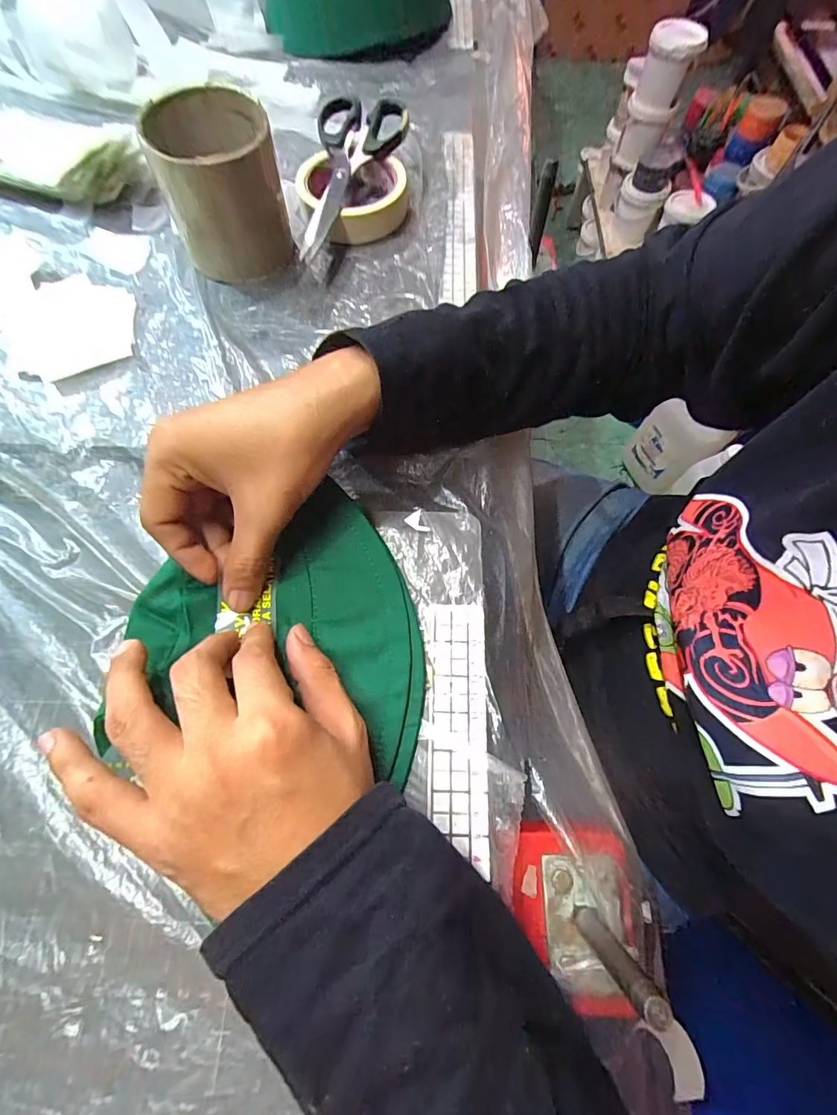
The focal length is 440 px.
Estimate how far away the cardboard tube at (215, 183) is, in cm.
34.2
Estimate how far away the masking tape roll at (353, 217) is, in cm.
39.0
